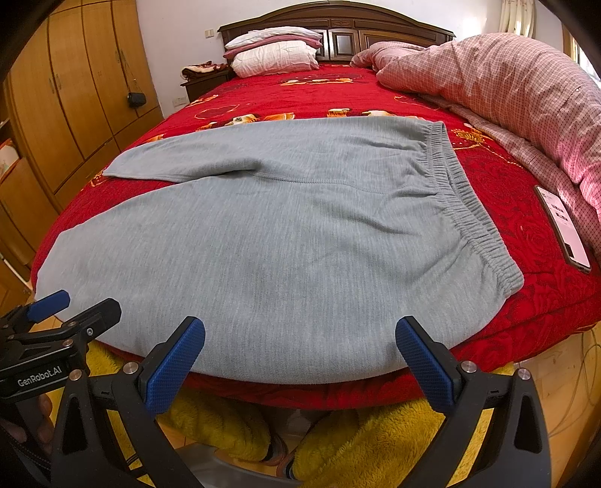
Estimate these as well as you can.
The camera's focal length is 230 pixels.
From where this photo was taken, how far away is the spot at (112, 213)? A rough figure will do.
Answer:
24 cm
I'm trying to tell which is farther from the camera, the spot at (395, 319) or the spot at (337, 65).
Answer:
the spot at (337, 65)
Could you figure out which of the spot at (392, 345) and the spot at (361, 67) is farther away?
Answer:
the spot at (361, 67)
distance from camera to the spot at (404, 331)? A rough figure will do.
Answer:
10 cm
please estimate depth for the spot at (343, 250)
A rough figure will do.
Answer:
17 cm
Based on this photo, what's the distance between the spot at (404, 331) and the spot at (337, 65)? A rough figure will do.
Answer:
183 cm
